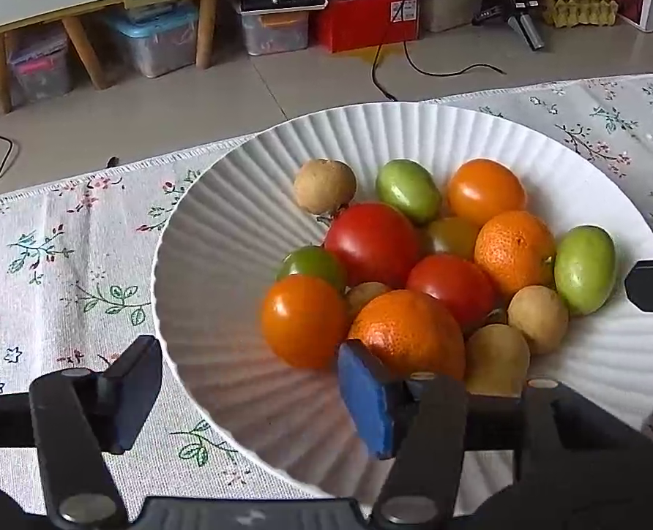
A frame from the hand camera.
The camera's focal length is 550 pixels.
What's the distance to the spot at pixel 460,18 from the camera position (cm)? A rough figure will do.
Close to 121 cm.
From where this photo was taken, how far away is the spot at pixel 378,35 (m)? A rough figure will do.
Roughly 1.13 m.
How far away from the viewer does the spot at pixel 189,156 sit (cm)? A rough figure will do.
Estimated at 31 cm.
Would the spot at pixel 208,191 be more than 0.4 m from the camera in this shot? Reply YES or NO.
NO.
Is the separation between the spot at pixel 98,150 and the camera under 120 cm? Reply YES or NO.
YES.
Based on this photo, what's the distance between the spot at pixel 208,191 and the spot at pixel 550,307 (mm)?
About 148 mm apart.
